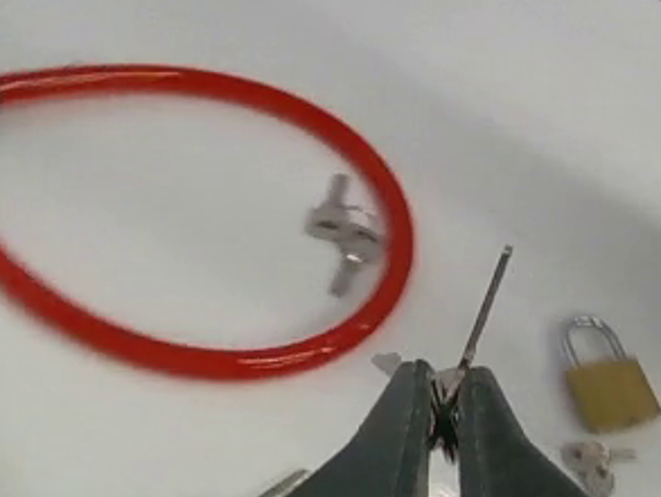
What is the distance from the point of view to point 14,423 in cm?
34.0

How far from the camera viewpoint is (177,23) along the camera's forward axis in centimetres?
48.6

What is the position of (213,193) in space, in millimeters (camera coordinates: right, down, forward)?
(-53, -25, 420)

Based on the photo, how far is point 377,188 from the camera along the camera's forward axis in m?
0.43

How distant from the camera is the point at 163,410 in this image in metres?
0.35

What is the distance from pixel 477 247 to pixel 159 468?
18.3 centimetres

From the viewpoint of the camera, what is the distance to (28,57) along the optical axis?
45.1 centimetres

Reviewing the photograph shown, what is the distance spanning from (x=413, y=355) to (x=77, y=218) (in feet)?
0.52

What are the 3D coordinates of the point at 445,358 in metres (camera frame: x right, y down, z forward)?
(0.051, 0.049, 0.388)

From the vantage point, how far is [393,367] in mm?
381

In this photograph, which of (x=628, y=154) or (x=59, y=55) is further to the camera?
(x=628, y=154)

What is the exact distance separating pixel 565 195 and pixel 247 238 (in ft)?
0.57

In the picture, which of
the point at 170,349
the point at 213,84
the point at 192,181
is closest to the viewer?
the point at 170,349

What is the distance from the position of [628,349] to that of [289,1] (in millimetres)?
273

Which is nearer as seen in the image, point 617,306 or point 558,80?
point 617,306

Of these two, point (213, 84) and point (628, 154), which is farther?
point (628, 154)

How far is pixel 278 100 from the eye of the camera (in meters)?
0.45

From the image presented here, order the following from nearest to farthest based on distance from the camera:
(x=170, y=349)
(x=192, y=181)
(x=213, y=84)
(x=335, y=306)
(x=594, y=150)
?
(x=170, y=349) < (x=335, y=306) < (x=192, y=181) < (x=213, y=84) < (x=594, y=150)

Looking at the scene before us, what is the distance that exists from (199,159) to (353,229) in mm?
80

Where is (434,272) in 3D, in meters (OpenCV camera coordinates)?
(0.050, 0.011, 0.415)

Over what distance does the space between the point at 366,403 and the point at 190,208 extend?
0.12m

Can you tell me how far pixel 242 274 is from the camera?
1.300 ft

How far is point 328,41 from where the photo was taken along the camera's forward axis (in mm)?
499
